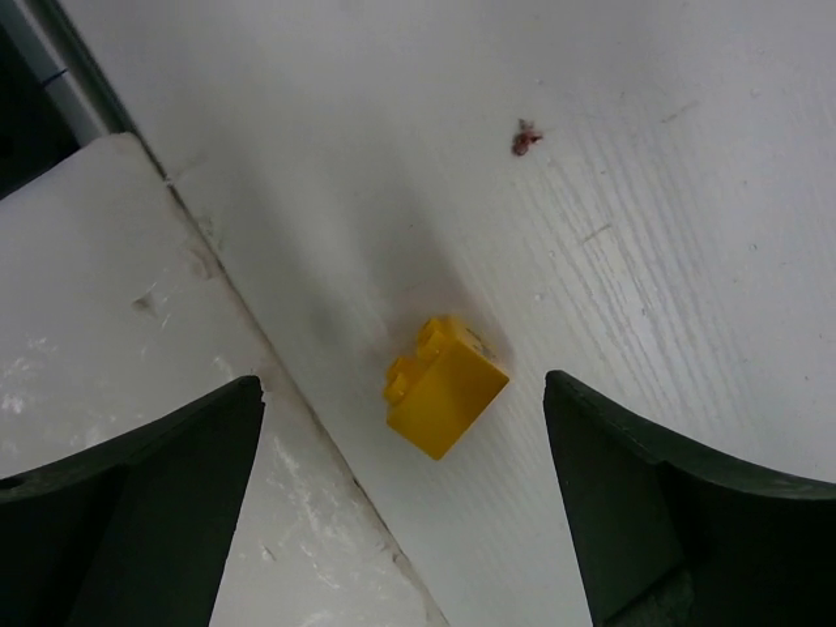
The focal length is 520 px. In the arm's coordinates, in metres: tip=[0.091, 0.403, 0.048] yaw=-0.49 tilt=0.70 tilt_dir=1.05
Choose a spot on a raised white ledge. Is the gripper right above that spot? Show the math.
Raised white ledge: pixel (116, 325)
Going straight down, the gripper lands at: (402, 383)
Error right in the image: about -0.091 m
Error up in the image: about 0.015 m
Image right, in the arm's axes = (cos(yaw), sin(yaw)) = (cos(-0.49), sin(-0.49)) = (0.882, -0.471)
Image up, in the arm's axes = (-sin(yaw), cos(yaw)) = (0.471, 0.882)
Move = error right * image right + error up * image up = -0.091 * (0.882, -0.471) + 0.015 * (0.471, 0.882) = (-0.073, 0.056) m
New position = tip + move = (0.091, 0.403) + (-0.073, 0.056) = (0.018, 0.459) m
Length of the move = sqrt((-0.073)^2 + 0.056^2) = 0.092 m
Lined up (within 0.02 m)? 0.092 >= 0.02, so no
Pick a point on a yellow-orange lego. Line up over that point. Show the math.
Yellow-orange lego: pixel (447, 384)
Going straight down, the gripper lands at: (402, 383)
Error right in the image: about 0.013 m
Error up in the image: about 0.001 m
Image right, in the arm's axes = (cos(yaw), sin(yaw)) = (cos(-0.49), sin(-0.49)) = (0.882, -0.471)
Image up, in the arm's axes = (-sin(yaw), cos(yaw)) = (0.471, 0.882)
Move = error right * image right + error up * image up = 0.013 * (0.882, -0.471) + 0.001 * (0.471, 0.882) = (0.012, -0.005) m
New position = tip + move = (0.091, 0.403) + (0.012, -0.005) = (0.103, 0.398) m
Length of the move = sqrt(0.012^2 + (-0.005)^2) = 0.013 m
Already lined up (within 0.02 m)? 0.013 < 0.02, so yes
